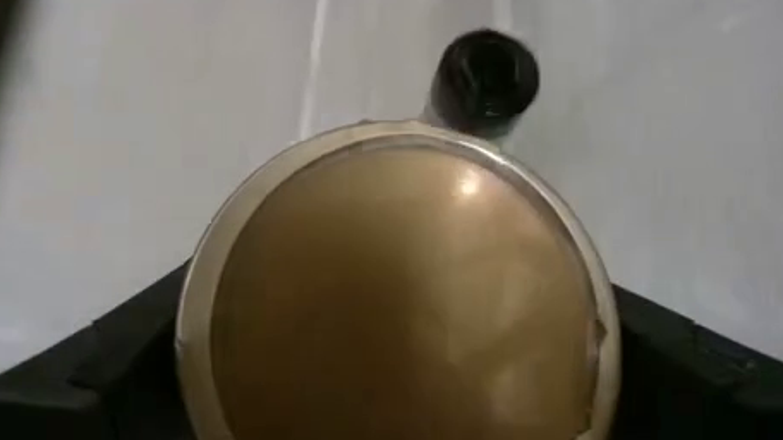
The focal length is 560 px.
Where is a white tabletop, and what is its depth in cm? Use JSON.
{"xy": [151, 124], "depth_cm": 35.1}
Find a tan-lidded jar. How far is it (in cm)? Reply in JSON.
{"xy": [399, 322], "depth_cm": 7.3}
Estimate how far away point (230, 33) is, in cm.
37.3
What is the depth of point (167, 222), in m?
0.330
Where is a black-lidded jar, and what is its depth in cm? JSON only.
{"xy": [485, 79], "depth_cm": 24.0}
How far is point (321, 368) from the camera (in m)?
0.071
